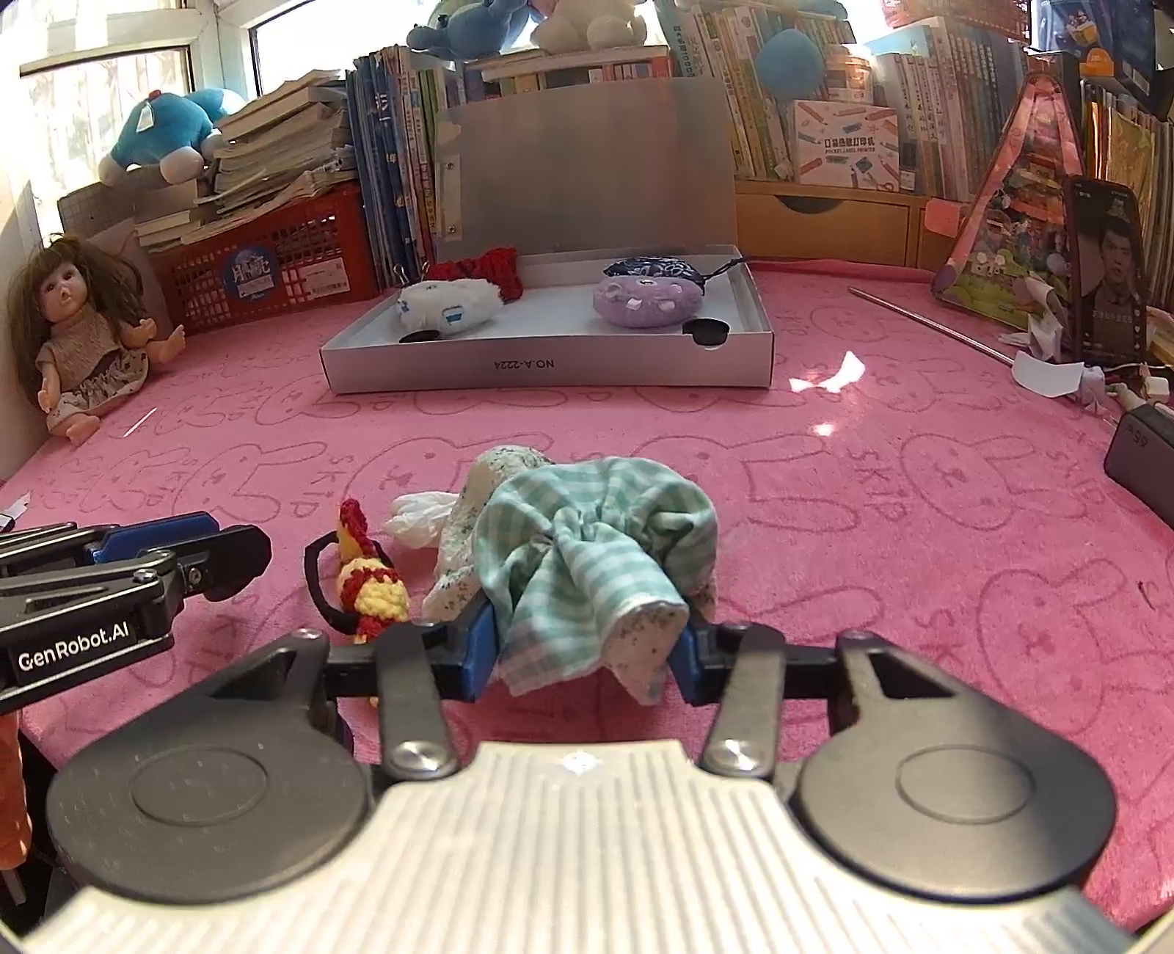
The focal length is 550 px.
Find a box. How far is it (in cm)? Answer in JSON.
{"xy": [841, 144], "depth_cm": 45.7}
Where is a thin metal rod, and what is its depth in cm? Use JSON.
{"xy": [858, 293], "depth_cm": 44.7}
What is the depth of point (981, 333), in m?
0.368
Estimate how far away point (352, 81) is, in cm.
46.5
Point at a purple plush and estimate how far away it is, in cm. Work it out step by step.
Location: (625, 299)
Edge pixels: (593, 299), (701, 305)
Size in pixels = sqrt((701 - 593)**2 + (305 - 299)**2) = 108 px
Actual size ~ 8.0 cm
Depth = focal length * actual size / size in pixels = 550 * 8.0 / 108 = 40.7 cm
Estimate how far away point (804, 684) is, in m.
0.083
